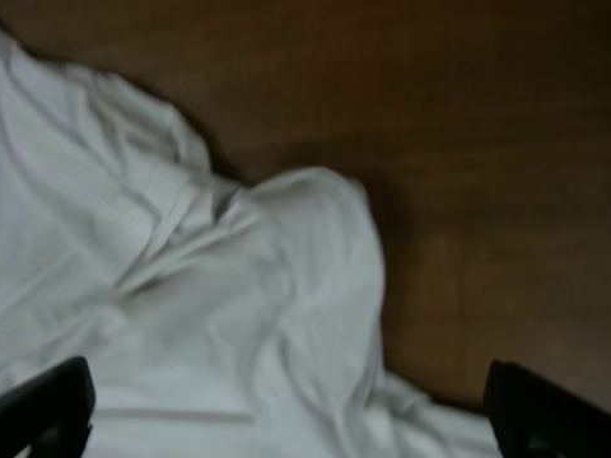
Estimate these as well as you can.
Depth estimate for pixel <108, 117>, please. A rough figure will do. 0.27 m.
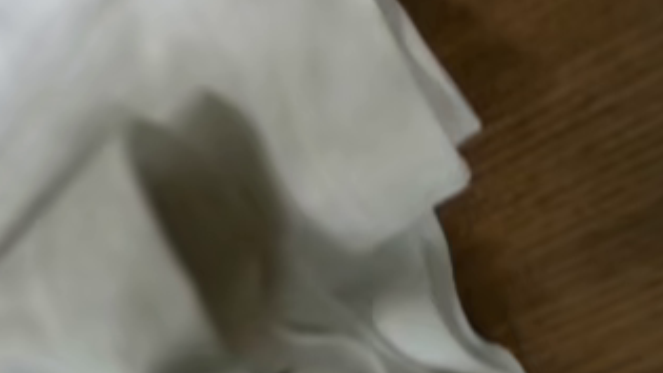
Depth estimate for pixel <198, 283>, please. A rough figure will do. 0.13 m.
